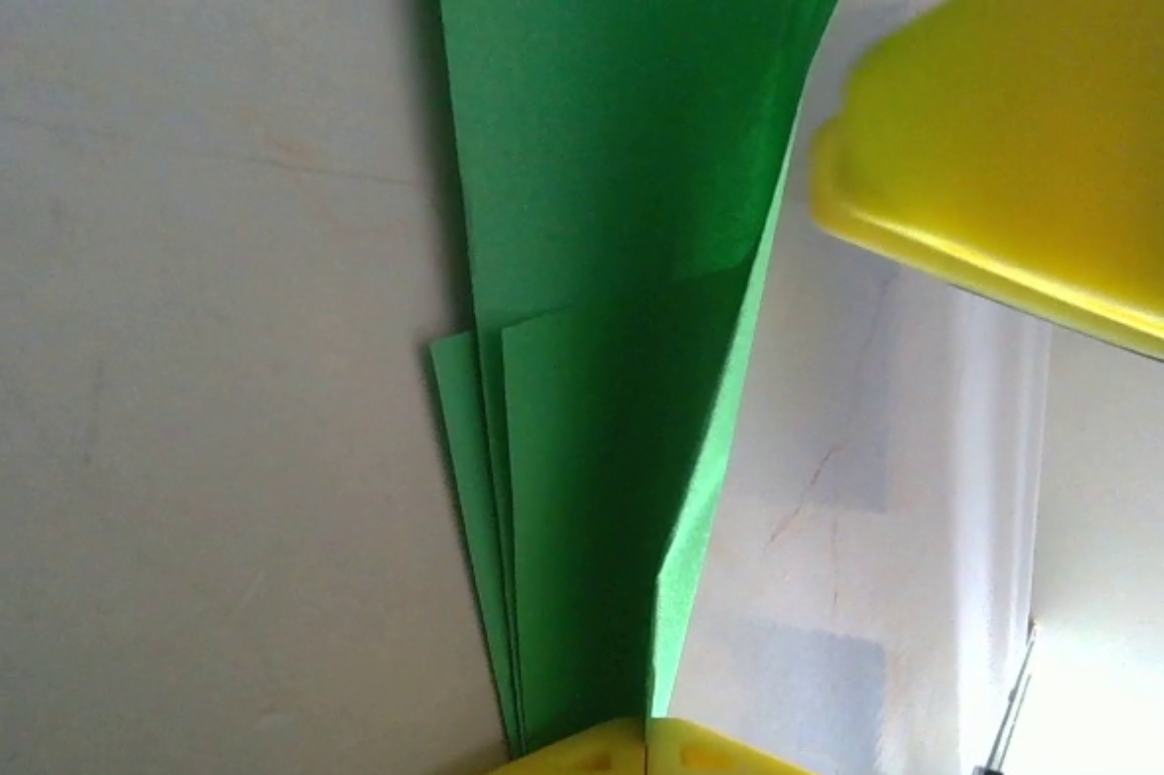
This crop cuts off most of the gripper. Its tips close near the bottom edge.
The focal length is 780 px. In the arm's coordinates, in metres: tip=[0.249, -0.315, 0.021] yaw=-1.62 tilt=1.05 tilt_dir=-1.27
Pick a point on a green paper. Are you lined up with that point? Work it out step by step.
Green paper: at (594, 395)
Going straight down, the gripper lands at: (585, 742)
Gap right in the image ≈ -0.004 m
Gap up in the image ≈ 0.044 m
Image right, in the arm's axes = (cos(yaw), sin(yaw)) = (cos(-1.62), sin(-1.62)) = (-0.049, -0.999)
Image up, in the arm's axes = (-sin(yaw), cos(yaw)) = (0.999, -0.049)
Move = gap right × image right + gap up × image up = -0.004 × (-0.049, -0.999) + 0.044 × (0.999, -0.049) = (0.044, 0.002) m
New position = tip + move = (0.249, -0.315) + (0.044, 0.002) = (0.293, -0.313) m
Length of the move = √(0.044² + 0.002²) = 0.044 m
Lined up (within 0.02 m)? 0.044 ≥ 0.02, so no
